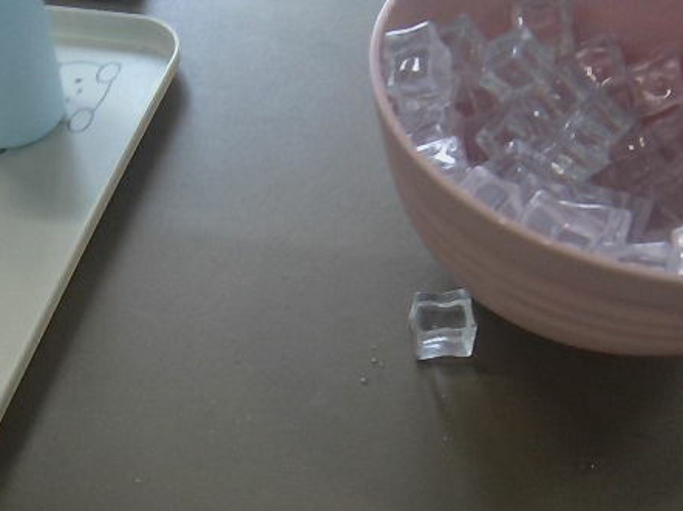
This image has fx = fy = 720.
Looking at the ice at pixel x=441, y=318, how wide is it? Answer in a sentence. A grasp on the ice at pixel x=441, y=318 requires a jaw opening of about 1.1 inches.
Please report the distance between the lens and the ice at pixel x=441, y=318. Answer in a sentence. The distance between the lens and the ice at pixel x=441, y=318 is 12.2 inches.
